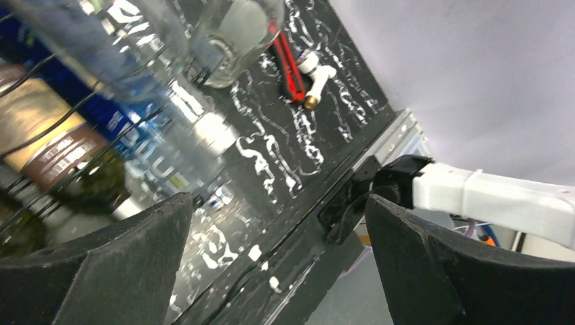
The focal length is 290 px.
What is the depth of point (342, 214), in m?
0.525
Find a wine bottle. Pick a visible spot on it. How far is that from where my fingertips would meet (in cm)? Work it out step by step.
Where the fingertips would meet: at (277, 200), depth: about 14.9 cm
Wine bottle: at (64, 152), depth: about 26.4 cm
Ahead = object depth - fingertip depth = 26.4 - 14.9 = 11.5 cm
Right of the fingertips: about -19.5 cm
Down from the fingertips: about -3.0 cm
Total distance = sqrt(ahead^2 + right^2 + down^2) = sqrt(11.5^2 + (-19.5)^2 + (-3.0)^2) = 22.8 cm
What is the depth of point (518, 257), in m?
0.071
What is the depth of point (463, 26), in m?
0.529
